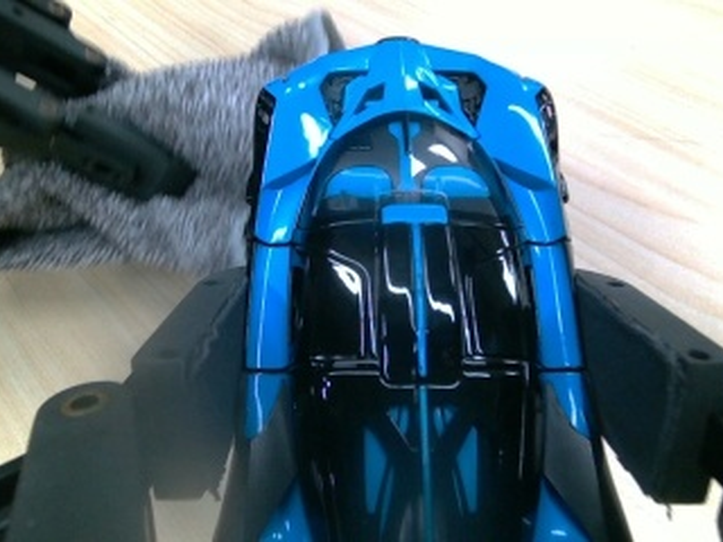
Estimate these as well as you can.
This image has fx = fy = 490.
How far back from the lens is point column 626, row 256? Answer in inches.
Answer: ~7.7 in
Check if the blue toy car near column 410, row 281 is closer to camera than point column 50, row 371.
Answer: yes
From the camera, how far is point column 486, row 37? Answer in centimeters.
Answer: ~25.8 cm
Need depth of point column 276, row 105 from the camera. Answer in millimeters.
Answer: ~94 mm
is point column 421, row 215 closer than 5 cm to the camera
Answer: no
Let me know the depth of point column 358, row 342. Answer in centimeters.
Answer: ~7.9 cm
